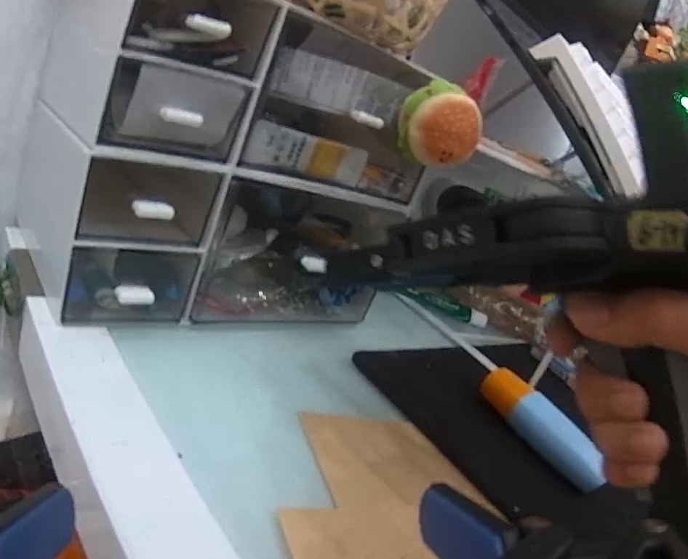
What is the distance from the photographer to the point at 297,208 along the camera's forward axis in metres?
0.32

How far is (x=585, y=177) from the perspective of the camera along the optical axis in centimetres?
39.2

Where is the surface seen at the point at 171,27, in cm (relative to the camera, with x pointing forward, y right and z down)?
(22.0, -7.3, -11.9)

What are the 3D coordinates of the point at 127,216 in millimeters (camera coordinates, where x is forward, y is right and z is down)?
(249, -105, -33)

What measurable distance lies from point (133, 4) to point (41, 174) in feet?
0.47

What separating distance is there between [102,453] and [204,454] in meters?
0.04

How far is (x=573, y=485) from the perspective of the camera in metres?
0.31

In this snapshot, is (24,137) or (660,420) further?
(24,137)

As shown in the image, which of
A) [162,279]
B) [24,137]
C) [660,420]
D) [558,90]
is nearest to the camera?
[660,420]

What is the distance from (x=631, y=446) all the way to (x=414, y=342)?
24.5 cm

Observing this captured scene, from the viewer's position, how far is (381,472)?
249 mm

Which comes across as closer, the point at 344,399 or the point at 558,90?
the point at 344,399

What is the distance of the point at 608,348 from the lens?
202 mm

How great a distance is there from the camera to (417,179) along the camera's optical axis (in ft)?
1.21

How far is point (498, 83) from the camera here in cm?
52.3

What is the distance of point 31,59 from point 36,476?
0.976 feet

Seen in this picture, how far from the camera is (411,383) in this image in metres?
0.34
